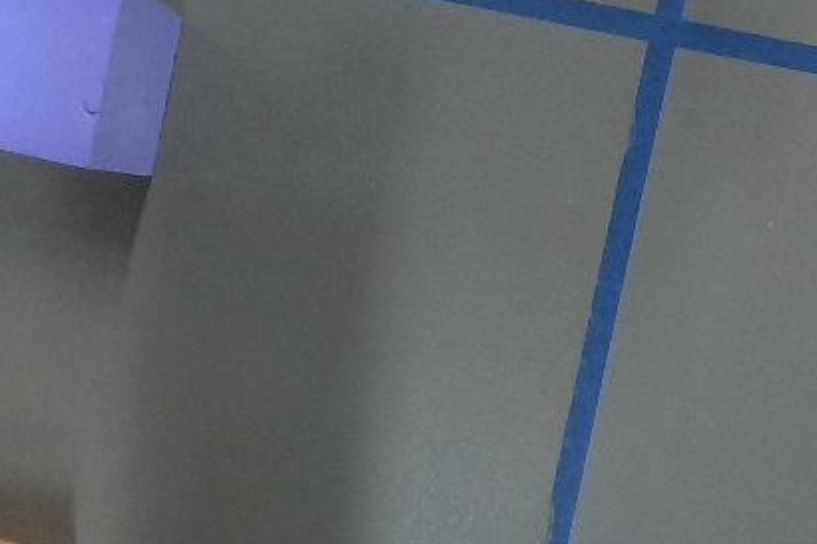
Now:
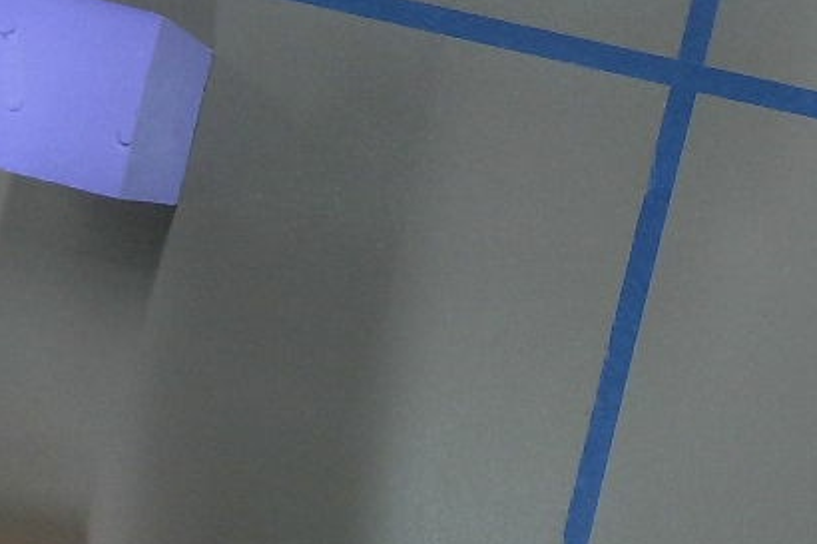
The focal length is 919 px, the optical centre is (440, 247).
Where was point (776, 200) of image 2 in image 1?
[758, 154]
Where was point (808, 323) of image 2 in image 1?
[793, 278]
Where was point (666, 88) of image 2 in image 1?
[644, 43]
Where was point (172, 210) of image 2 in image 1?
[146, 181]
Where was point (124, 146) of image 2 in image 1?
[91, 114]
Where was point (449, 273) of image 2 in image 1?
[429, 238]
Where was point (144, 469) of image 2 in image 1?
[128, 444]
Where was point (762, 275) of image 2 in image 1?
[745, 231]
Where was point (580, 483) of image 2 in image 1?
[568, 445]
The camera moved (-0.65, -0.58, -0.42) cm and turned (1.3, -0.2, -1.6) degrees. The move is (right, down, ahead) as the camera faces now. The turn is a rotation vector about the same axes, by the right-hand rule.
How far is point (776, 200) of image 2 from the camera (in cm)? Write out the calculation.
Match in image 1: (758, 154)
Lens distortion: small
Without the rotation = (758, 154) rotated by (-1.3, 0.2, 1.6) degrees = (763, 184)
Shift in y = 184 - 200 = -16 px
Pixels from centre = 184 - 247 = -63 px
Depth = (focal length × move down - pixels from centre × move ahead) / shift = (919 × (-0.58) - (-63) × (-0.42)) / (-16) = (-533.02 - 26.46) / (-16) = -559.48 / (-16) = 35.0 cm
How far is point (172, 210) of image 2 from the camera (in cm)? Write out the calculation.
Match in image 1: (146, 181)
Lens distortion: small
Without the rotation = (146, 181) rotated by (-1.3, 0.2, 1.6) degrees = (152, 194)
Shift in x = 152 - 172 = -20 px
Pixels from centre = 152 - 440 = -288 px
Depth = (focal length × move right - pixels from centre × move ahead) / shift = (919 × (-0.65) - (-288) × (-0.42)) / (-20) = (-597.35 - 120.96) / (-20) = -718.31 / (-20) = 35.9 cm
